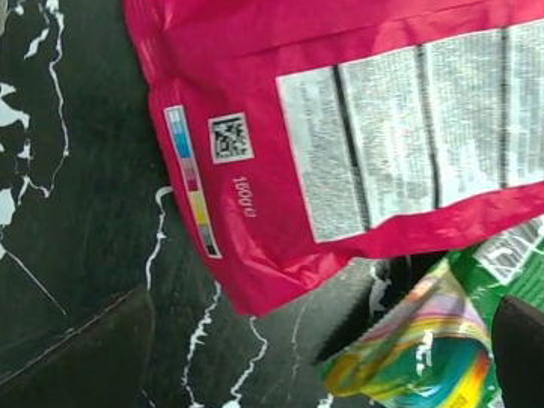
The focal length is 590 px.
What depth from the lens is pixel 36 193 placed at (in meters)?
0.22

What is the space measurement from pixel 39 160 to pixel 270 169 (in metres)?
0.09

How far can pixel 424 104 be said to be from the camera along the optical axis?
187 millimetres

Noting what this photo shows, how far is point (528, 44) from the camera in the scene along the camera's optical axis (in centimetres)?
18.2

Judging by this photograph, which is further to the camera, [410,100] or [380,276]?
[380,276]

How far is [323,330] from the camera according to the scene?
0.25 meters

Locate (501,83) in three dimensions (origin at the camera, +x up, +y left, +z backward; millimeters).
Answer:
(39, -74, -187)

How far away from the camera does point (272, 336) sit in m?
0.25

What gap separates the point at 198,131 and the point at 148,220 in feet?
0.15

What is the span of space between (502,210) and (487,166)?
20mm

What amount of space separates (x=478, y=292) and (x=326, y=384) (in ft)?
0.24

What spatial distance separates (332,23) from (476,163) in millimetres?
70

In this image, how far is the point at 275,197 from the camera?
0.646 ft

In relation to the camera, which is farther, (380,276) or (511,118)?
(380,276)

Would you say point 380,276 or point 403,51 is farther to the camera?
point 380,276

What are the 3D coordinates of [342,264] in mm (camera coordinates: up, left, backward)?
(-23, -27, -221)

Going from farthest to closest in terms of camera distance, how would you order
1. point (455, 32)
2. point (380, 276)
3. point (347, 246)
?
point (380, 276) → point (347, 246) → point (455, 32)

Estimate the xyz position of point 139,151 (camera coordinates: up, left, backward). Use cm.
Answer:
(1.9, 4.8, -22.2)

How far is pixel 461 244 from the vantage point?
0.21m

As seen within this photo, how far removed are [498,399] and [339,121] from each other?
0.15 metres

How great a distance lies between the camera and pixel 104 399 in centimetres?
12.0

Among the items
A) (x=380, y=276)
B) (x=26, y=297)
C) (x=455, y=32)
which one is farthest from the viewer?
(x=380, y=276)

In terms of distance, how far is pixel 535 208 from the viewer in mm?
212
